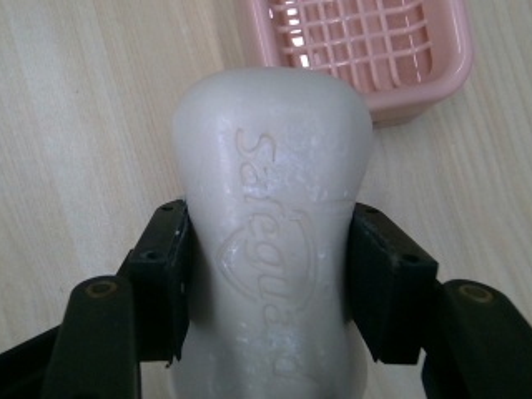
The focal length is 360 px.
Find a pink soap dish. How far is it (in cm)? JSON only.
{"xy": [366, 50], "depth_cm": 16.1}
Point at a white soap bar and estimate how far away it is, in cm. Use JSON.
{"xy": [268, 225], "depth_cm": 6.7}
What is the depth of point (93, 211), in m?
0.17
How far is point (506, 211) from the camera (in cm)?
17.3
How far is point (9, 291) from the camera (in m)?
0.17
